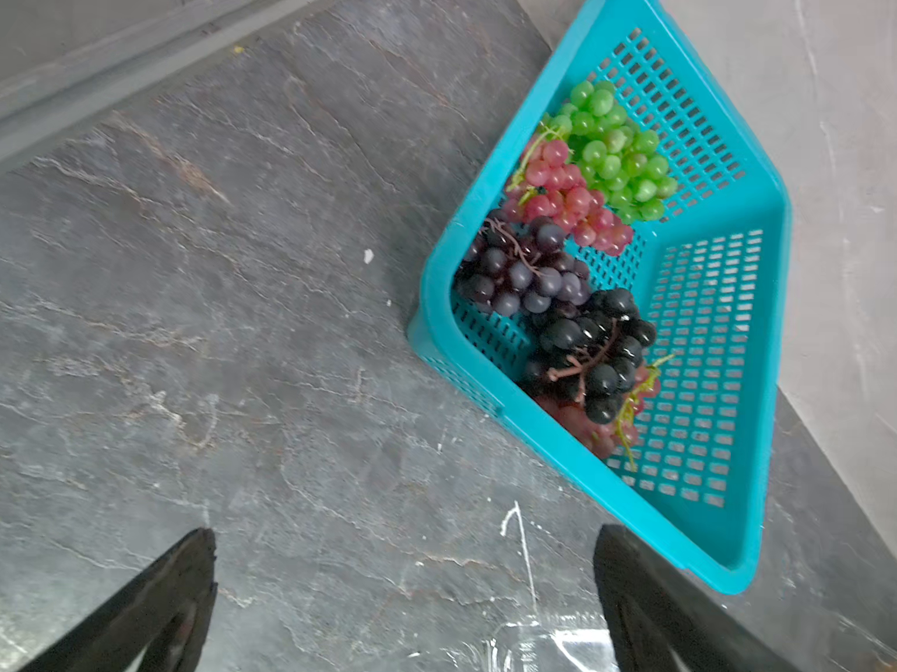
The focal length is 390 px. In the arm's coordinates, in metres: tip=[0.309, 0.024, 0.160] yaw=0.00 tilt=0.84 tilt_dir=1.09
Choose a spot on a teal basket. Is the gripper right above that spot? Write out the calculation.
Teal basket: at (769, 374)
Where the gripper would land: (287, 492)
Gap right in the picture ≈ 0.310 m
Gap up in the picture ≈ 0.069 m
Picture right, in the arm's axes = (cos(yaw), sin(yaw)) = (cos(0.00), sin(0.00)) = (1.000, 0.000)
Picture up, in the arm's axes = (-sin(yaw), cos(yaw)) = (0.000, 1.000)
Move = gap right × picture right + gap up × picture up = 0.310 × (1.000, 0.000) + 0.069 × (0.000, 1.000) = (0.310, 0.069) m
Target = tip + move = (0.309, 0.024) + (0.310, 0.069) = (0.619, 0.093) m
Length of the move = √(0.310² + 0.069²) = 0.318 m
Lined up (within 0.02 m)? 0.318 ≥ 0.02, so no
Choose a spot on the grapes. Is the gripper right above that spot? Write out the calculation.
Grapes: at (570, 260)
Where the gripper would land: (287, 492)
Gap right in the picture ≈ 0.165 m
Gap up in the picture ≈ 0.138 m
Picture right, in the arm's axes = (cos(yaw), sin(yaw)) = (cos(0.00), sin(0.00)) = (1.000, 0.000)
Picture up, in the arm's axes = (-sin(yaw), cos(yaw)) = (0.000, 1.000)
Move = gap right × picture right + gap up × picture up = 0.165 × (1.000, 0.000) + 0.138 × (0.000, 1.000) = (0.165, 0.138) m
Target = tip + move = (0.309, 0.024) + (0.165, 0.138) = (0.474, 0.162) m
Length of the move = √(0.165² + 0.138²) = 0.215 m
Lined up (within 0.02 m)? 0.215 ≥ 0.02, so no
